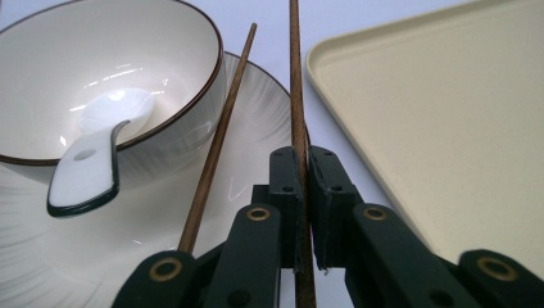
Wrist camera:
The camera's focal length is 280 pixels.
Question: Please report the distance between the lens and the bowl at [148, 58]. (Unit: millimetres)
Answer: The camera is 174 millimetres from the bowl at [148, 58].

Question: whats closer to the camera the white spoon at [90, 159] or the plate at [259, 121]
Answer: Looks like the white spoon.

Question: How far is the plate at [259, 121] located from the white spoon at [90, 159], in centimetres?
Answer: I'd say 12 centimetres.

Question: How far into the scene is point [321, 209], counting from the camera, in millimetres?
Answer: That's 80 millimetres.

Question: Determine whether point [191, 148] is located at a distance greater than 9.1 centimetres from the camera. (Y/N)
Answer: Y.

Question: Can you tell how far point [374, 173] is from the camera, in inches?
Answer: It's 7 inches away.

